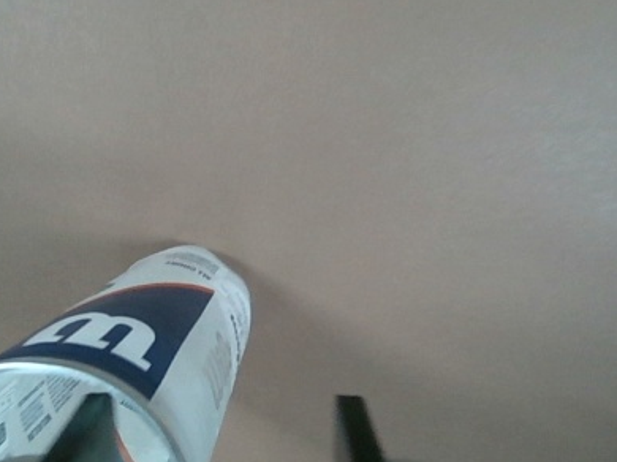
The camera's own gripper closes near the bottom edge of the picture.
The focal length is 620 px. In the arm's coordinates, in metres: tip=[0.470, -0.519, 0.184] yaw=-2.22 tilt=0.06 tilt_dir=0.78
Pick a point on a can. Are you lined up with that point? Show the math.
Can: pixel (155, 342)
Where the gripper would land: (235, 400)
Offset right in the picture ≈ -0.020 m
Offset up in the picture ≈ 0.025 m
Picture right, in the arm's axes = (cos(yaw), sin(yaw)) = (cos(-2.22), sin(-2.22)) = (-0.605, -0.797)
Picture up, in the arm's axes = (-sin(yaw), cos(yaw)) = (0.797, -0.605)
Move = offset right * picture right + offset up * picture up = -0.020 * (-0.605, -0.797) + 0.025 * (0.797, -0.605) = (0.032, 0.001) m
Target = tip + move = (0.470, -0.519) + (0.032, 0.001) = (0.502, -0.518) m
Distance to move = sqrt(0.032^2 + 0.001^2) = 0.032 m
Lined up (within 0.02 m)? 0.032 >= 0.02, so no
